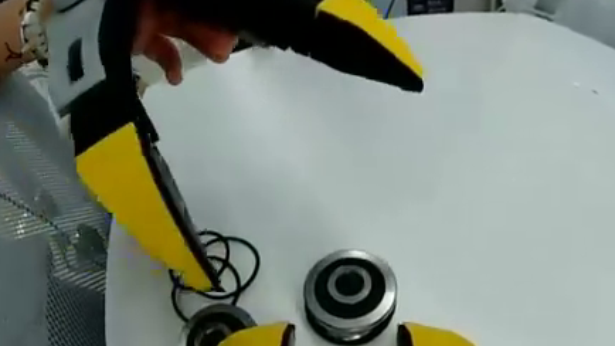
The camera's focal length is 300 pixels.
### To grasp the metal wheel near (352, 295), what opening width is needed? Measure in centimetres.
About 4.0 centimetres.

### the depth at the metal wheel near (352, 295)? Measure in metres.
Around 0.122 metres.

